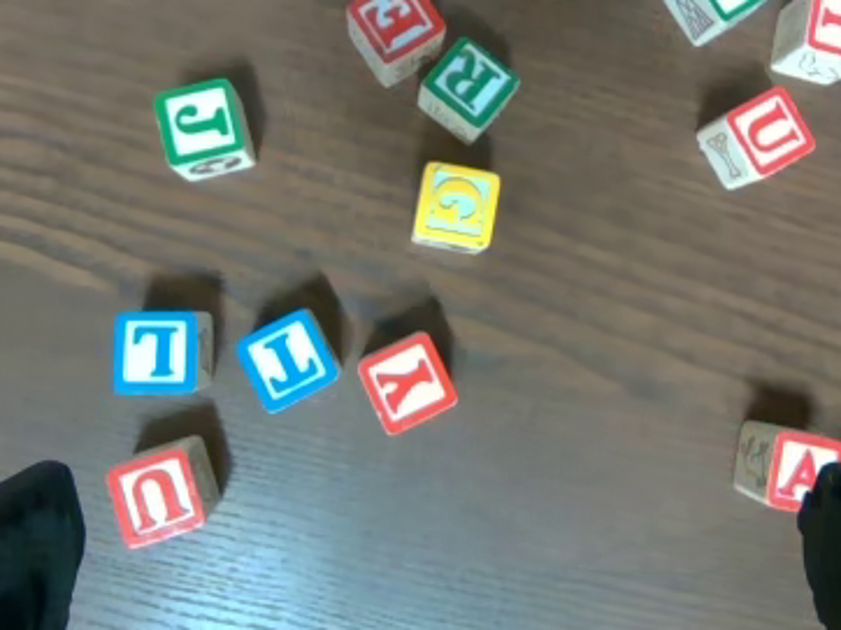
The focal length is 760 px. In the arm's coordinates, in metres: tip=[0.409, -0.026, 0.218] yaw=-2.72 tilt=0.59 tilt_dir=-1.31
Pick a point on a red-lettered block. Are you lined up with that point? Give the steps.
Red-lettered block: pixel (407, 380)
Spot straight below the gripper: (380, 394)
Error right in the picture ≈ 0.010 m
Error up in the picture ≈ 0.005 m
Picture right, in the arm's axes = (cos(yaw), sin(yaw)) = (cos(-2.72), sin(-2.72)) = (-0.912, -0.409)
Picture up, in the arm's axes = (-sin(yaw), cos(yaw)) = (0.409, -0.912)
Move = error right × picture right + error up × picture up = 0.010 × (-0.912, -0.409) + 0.005 × (0.409, -0.912) = (-0.007, -0.009) m
New position = tip + move = (0.409, -0.026) + (-0.007, -0.009) = (0.402, -0.035) m
Distance to move = √((-0.007)² + (-0.009)²) = 0.011 m
Lined up (within 0.02 m)? 0.011 < 0.02, so yes
